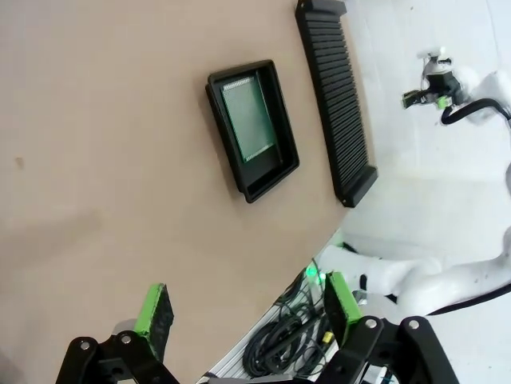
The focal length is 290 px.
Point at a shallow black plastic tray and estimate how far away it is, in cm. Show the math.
Location: (258, 174)
Endpoints: (237, 66), (270, 188)
Apparent span = √((270 - 237)² + (188 - 66)²) = 126 px
Physical span ≈ 18.6 cm
Distance from the camera = focal length · physical span / apparent span = 290 · 18.6 / 126 = 42.8 cm
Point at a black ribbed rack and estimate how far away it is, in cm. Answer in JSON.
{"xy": [354, 176], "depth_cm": 68.7}
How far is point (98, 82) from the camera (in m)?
0.263
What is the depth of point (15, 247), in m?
0.212
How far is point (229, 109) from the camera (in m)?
0.402
